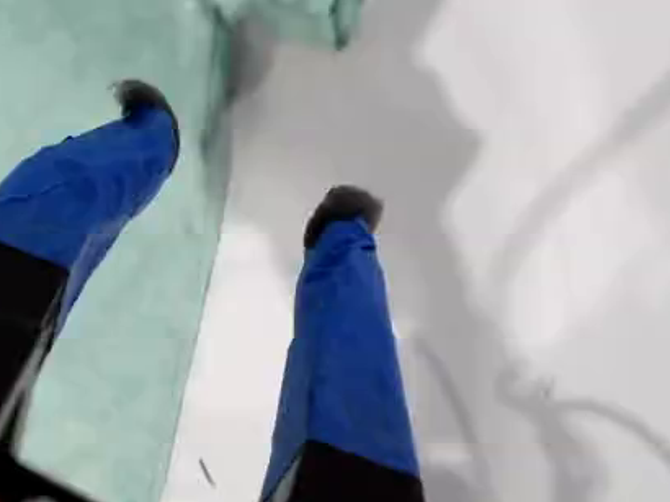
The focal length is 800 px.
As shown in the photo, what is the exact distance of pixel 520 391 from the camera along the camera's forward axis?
27.7 centimetres

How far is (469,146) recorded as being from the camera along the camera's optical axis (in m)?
0.260

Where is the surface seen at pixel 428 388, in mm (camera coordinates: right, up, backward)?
(34, -50, -290)

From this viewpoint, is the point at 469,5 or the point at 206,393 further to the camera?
the point at 206,393

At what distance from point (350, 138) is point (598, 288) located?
9.4cm

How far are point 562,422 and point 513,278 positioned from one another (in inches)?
2.09

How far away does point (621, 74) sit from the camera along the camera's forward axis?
0.783 feet

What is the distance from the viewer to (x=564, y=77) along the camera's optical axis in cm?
24.5

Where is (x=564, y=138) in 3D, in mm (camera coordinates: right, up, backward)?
(70, 34, -249)

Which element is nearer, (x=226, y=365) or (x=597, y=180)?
(x=597, y=180)

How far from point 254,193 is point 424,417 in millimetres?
104

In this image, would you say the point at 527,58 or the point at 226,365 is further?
the point at 226,365

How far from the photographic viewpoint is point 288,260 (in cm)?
29.6

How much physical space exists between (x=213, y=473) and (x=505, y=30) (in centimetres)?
21.1

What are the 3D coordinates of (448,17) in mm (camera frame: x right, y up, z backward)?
(35, 72, -253)

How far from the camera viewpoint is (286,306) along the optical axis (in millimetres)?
301

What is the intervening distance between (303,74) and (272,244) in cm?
6.4

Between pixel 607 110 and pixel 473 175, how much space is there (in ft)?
0.145

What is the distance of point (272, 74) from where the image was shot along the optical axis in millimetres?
276

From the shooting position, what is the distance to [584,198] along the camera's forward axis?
25.2 centimetres

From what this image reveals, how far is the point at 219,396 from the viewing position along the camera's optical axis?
1.065 feet
